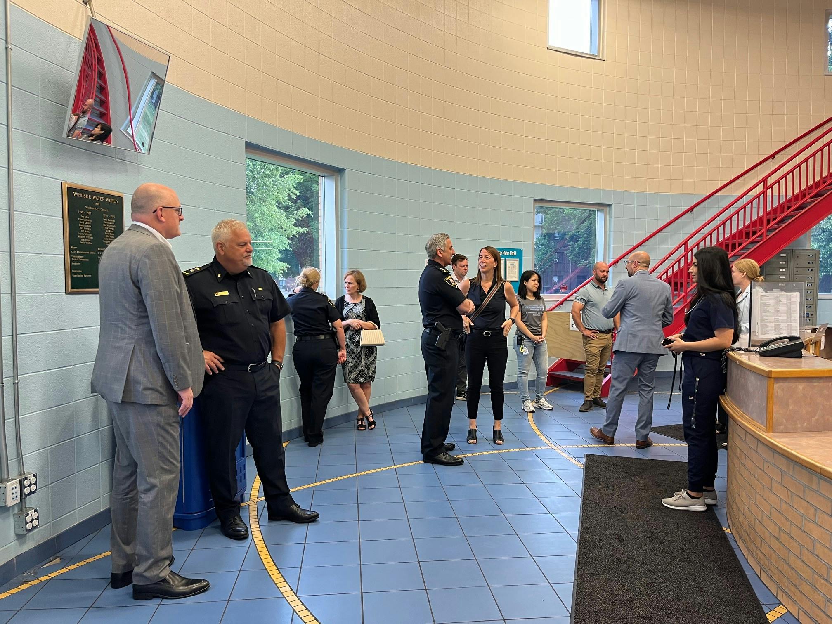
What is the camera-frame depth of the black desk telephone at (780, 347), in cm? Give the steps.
Edge pixels: (758, 346), (803, 346)
Real span across the line of sight ~ 27.0 cm
Apparent span = 803 - 758 = 45 px
Focal length ~ 580 px
Depth = focal length * real span / apparent span = 580 * 27.0 / 45 = 348.0 cm
